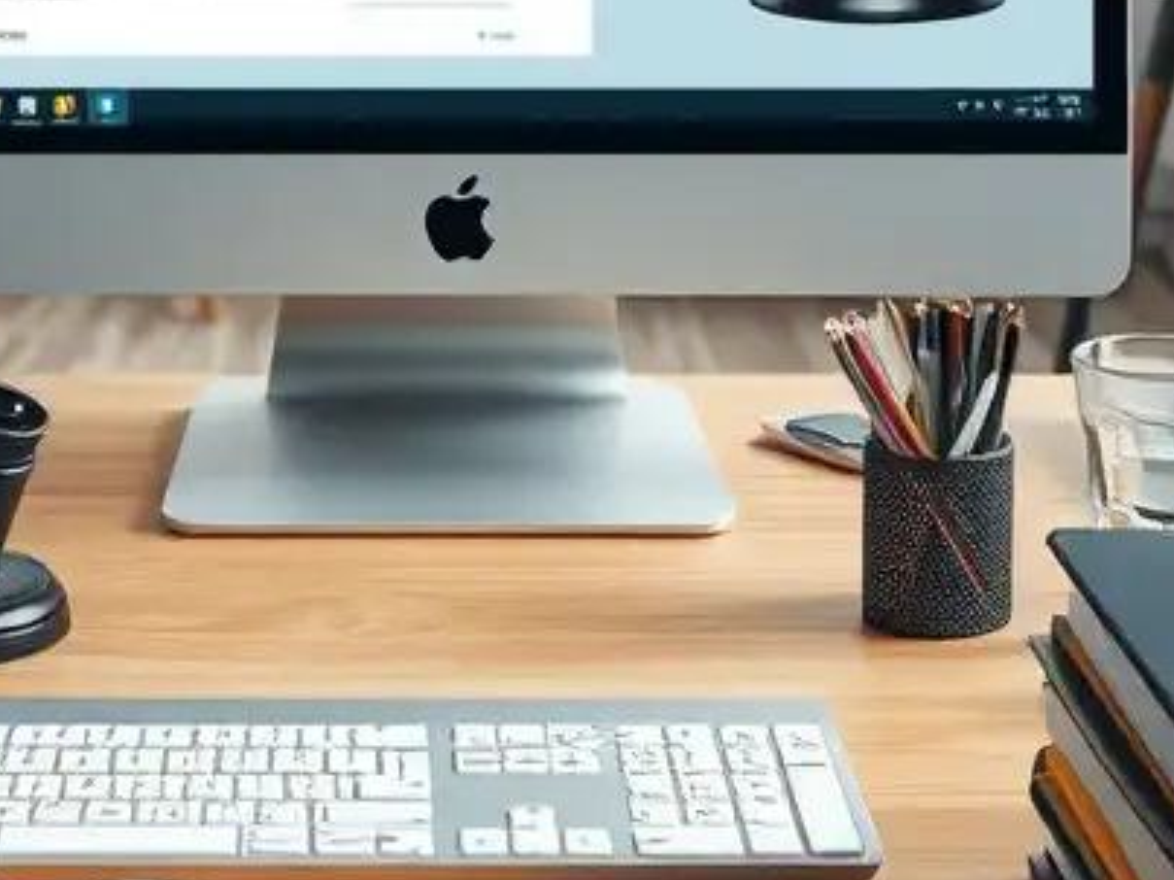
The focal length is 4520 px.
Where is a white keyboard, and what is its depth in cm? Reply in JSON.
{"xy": [330, 788], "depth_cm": 170.3}
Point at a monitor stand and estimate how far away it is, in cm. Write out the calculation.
Position in the image: (447, 426)
Edge pixels: (184, 432), (697, 426)
Apparent size = √((697 - 184)² + (432 - 426)²) = 513 px
Real size ≈ 24.4 cm
Distance = focal length · real size / apparent size = 4520 · 24.4 / 513 = 215.0 cm
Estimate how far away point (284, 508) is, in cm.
203.6
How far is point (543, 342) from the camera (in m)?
2.209
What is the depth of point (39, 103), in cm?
206.4
